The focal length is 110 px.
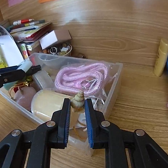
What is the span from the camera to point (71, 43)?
36.6cm

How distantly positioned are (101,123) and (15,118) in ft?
0.808

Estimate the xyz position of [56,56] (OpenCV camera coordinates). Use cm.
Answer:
(-7.0, -6.9, 27.2)

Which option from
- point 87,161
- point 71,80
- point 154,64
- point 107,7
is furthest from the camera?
point 154,64

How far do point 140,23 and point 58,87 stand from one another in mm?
260

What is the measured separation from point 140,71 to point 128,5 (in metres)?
0.187

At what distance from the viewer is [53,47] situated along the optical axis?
0.320 metres

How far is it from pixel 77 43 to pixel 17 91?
241 millimetres

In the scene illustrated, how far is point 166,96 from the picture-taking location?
0.224 meters

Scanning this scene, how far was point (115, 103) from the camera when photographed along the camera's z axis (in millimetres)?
240

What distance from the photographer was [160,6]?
7.21 inches

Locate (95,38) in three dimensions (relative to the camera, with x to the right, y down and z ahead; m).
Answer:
(0.038, -0.138, 0.323)

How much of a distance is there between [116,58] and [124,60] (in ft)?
0.085

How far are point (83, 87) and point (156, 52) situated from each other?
0.253 meters

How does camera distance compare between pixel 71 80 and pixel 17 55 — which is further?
pixel 17 55

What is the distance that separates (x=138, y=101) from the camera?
23.3cm

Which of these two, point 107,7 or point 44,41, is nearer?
point 107,7

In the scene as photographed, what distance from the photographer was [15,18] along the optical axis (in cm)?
36.5

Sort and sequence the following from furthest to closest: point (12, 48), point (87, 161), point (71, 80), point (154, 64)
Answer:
point (12, 48) → point (154, 64) → point (71, 80) → point (87, 161)

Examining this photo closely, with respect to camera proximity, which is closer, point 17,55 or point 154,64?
point 154,64

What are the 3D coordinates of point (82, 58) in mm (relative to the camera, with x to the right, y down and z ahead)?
(-6, -86, 372)

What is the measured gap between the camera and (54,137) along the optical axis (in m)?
0.069

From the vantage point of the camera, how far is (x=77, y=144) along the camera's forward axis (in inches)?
4.59
